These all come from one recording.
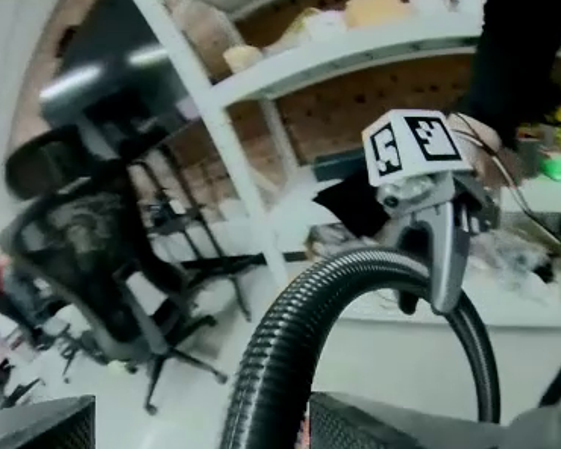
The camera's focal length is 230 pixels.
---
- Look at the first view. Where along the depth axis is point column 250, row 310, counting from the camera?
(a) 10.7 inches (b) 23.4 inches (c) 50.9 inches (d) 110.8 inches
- (c)
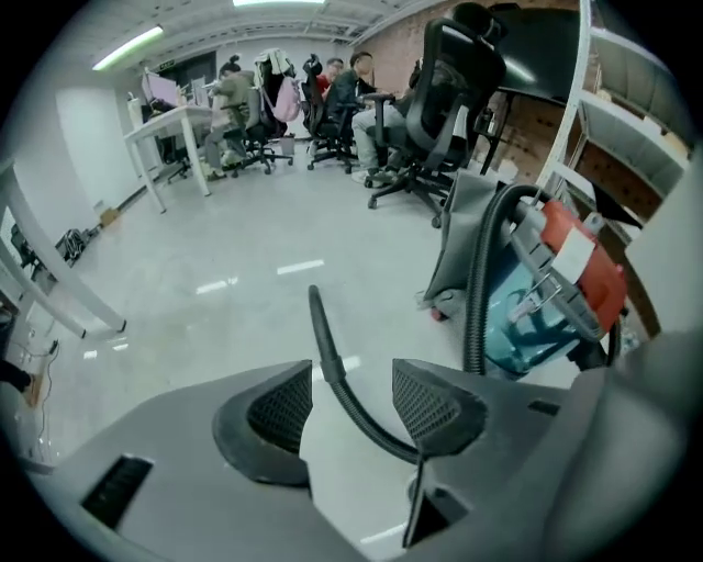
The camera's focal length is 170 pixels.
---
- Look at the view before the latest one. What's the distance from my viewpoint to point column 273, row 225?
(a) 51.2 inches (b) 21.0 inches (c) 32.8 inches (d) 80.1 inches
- (c)
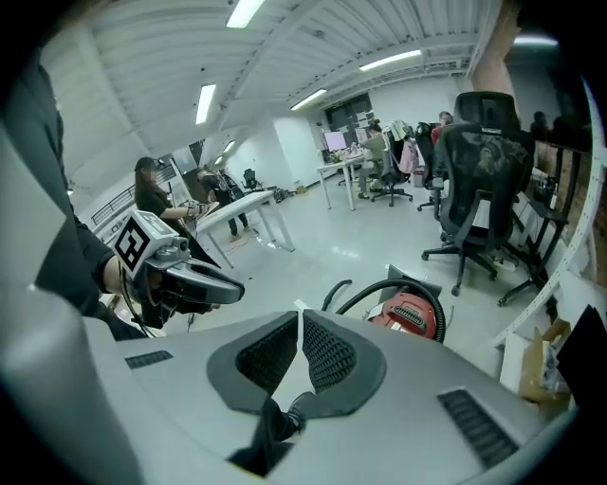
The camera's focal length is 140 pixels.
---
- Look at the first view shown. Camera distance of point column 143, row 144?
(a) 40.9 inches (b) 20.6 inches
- (a)
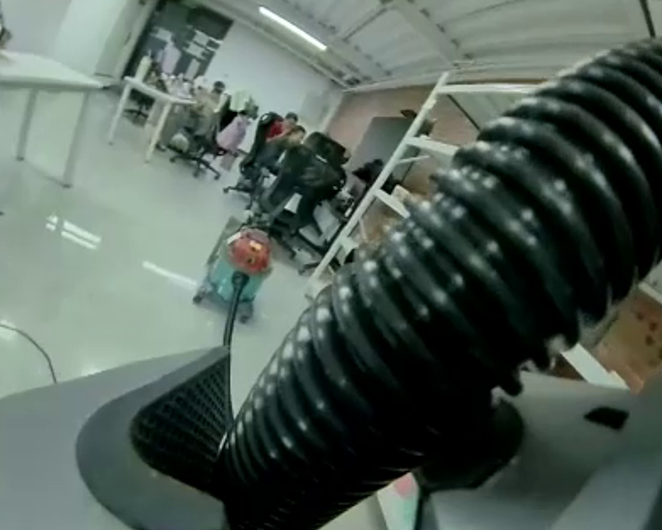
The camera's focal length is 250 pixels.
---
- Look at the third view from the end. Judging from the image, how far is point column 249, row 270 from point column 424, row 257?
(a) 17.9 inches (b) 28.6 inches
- (b)
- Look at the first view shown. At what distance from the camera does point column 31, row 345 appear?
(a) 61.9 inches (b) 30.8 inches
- (b)
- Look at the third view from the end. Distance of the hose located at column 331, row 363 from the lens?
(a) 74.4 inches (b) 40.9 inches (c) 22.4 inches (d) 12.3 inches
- (d)
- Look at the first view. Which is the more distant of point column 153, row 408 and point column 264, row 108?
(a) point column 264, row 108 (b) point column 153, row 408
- (a)
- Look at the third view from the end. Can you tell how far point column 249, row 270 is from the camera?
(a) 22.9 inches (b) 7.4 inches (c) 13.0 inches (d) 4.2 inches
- (a)
